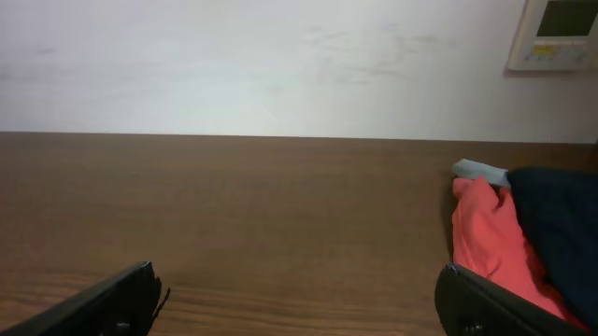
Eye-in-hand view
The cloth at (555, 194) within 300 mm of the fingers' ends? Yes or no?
No.
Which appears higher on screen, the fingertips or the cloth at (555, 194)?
The cloth at (555, 194).
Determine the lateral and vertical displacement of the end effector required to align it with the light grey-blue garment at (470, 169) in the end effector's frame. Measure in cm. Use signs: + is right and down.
[24.7, 11.1]
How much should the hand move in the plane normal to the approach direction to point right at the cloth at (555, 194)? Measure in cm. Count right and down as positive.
[29.0, 9.7]
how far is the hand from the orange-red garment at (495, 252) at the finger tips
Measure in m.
0.294
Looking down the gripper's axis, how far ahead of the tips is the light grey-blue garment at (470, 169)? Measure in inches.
12.7
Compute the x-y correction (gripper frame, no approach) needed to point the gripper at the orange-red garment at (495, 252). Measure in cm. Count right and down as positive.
[20.0, 13.3]
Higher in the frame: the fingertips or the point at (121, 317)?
The fingertips.
